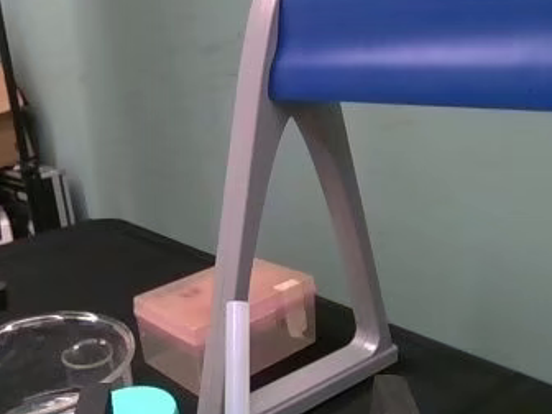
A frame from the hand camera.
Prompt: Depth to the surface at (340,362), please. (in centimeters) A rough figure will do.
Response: It's about 45 cm away.

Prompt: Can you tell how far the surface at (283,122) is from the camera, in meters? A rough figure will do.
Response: Depth: 0.37 m.

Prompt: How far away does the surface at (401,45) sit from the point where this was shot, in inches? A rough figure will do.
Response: Depth: 12 in.

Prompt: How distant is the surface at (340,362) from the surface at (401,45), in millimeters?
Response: 237 mm

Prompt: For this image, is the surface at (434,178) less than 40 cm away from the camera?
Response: no

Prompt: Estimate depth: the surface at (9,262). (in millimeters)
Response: Somewhere near 741 mm.

